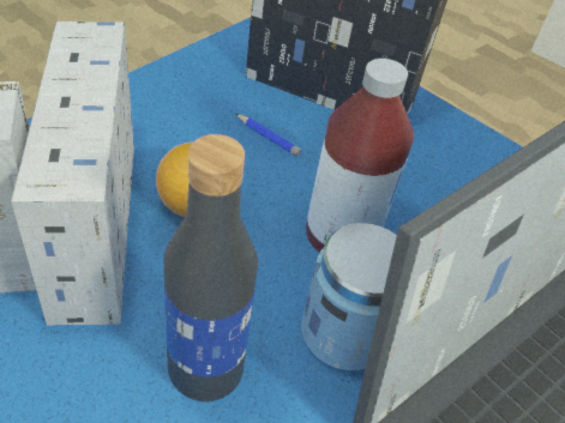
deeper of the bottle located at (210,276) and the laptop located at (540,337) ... the laptop
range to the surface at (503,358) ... 53.2 centimeters
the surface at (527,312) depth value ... 56.4 centimeters
